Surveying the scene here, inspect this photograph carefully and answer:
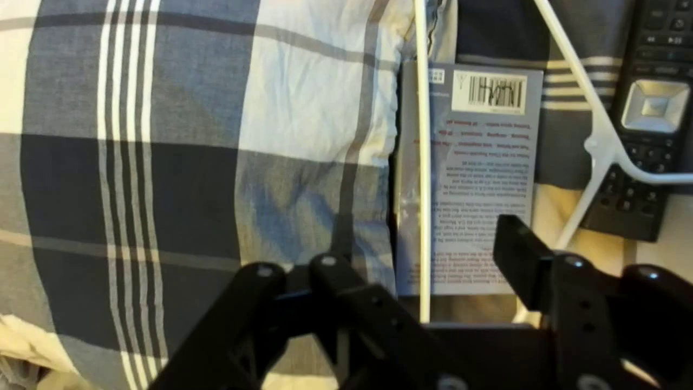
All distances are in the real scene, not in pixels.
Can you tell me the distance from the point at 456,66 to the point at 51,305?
347mm

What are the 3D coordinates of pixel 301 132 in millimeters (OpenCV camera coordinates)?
(-30, -41, 254)

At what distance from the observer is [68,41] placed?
261 millimetres

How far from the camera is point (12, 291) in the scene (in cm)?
30.1

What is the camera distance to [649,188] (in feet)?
0.928

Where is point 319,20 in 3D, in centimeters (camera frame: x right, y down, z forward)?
(-1.9, -11.3, 25.7)

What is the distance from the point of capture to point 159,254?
0.859 feet

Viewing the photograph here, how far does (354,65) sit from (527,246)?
0.181m

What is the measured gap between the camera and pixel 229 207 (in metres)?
0.244

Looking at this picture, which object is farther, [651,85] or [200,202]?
[651,85]

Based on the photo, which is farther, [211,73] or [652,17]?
[652,17]

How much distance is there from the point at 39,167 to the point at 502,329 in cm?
30.5

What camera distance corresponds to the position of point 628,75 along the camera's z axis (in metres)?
0.283

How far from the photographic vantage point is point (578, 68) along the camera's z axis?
303 mm

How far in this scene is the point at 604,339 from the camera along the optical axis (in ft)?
0.272

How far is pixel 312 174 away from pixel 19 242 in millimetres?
217

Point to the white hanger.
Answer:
(424,189)

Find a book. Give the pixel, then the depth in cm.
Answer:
(482, 162), 30.1 cm
